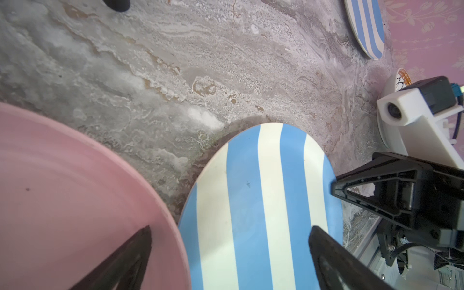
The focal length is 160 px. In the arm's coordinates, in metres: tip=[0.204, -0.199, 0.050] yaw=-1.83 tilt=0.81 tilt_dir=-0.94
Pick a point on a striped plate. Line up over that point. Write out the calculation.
Striped plate: at (260, 196)
Going straight down, the gripper lands at: (207, 220)
Gap right in the image ≈ 0.053 m
Gap up in the image ≈ 0.010 m
Image right, in the arm's axes = (cos(yaw), sin(yaw)) = (cos(-1.83), sin(-1.83)) = (-0.256, -0.967)
Image up, in the arm's axes = (-sin(yaw), cos(yaw)) = (0.967, -0.256)
Move = gap right × image right + gap up × image up = 0.053 × (-0.256, -0.967) + 0.010 × (0.967, -0.256) = (-0.004, -0.054) m
Goal = tip + move = (0.204, -0.199) + (-0.004, -0.054) = (0.200, -0.253) m
Length of the move = √((-0.004)² + (-0.054)²) = 0.054 m
Lined up before the move (within 0.02 m)? 0.054 ≥ 0.02, so no
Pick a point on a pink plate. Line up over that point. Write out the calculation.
Pink plate: at (78, 200)
Going straight down, the gripper lands at: (207, 220)
Gap right in the image ≈ -0.075 m
Gap up in the image ≈ 0.020 m
Image right, in the arm's axes = (cos(yaw), sin(yaw)) = (cos(-1.83), sin(-1.83)) = (-0.256, -0.967)
Image up, in the arm's axes = (-sin(yaw), cos(yaw)) = (0.967, -0.256)
Move = gap right × image right + gap up × image up = -0.075 × (-0.256, -0.967) + 0.020 × (0.967, -0.256) = (0.039, 0.067) m
Goal = tip + move = (0.204, -0.199) + (0.039, 0.067) = (0.243, -0.132) m
Length of the move = √(0.039² + 0.067²) = 0.078 m
Lined up before the move (within 0.02 m)? 0.078 ≥ 0.02, so no
